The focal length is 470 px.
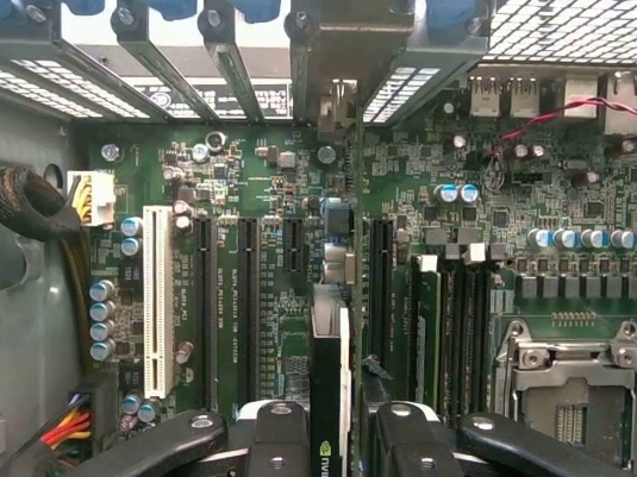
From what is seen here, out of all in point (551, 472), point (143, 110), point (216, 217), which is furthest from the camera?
point (216, 217)

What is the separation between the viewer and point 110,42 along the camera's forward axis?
0.11m

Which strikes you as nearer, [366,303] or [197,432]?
[197,432]

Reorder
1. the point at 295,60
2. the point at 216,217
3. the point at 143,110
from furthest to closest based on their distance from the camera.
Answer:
the point at 216,217 > the point at 143,110 > the point at 295,60

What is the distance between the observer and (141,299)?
218 millimetres

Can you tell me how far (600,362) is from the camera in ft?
0.75

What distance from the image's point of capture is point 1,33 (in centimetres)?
10.5

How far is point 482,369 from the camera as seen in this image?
0.23 metres

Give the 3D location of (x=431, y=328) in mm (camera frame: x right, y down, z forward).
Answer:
(48, 39, 202)

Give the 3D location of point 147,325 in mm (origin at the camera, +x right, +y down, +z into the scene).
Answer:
(-77, 39, 208)

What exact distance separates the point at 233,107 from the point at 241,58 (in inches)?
2.76

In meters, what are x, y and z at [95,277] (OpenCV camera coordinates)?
(-0.104, 0.018, 0.216)

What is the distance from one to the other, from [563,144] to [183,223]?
0.592 ft

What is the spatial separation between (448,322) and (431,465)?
145mm

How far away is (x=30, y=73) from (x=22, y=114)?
50 mm

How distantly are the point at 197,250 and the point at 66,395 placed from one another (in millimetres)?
87

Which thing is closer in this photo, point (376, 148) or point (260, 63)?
point (260, 63)

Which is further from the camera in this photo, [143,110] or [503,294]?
[503,294]

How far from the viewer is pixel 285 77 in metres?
0.14

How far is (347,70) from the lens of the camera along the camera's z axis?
0.13 metres

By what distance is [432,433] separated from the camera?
9.8cm

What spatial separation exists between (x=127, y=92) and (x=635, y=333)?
0.25 m

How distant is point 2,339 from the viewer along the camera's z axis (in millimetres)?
167
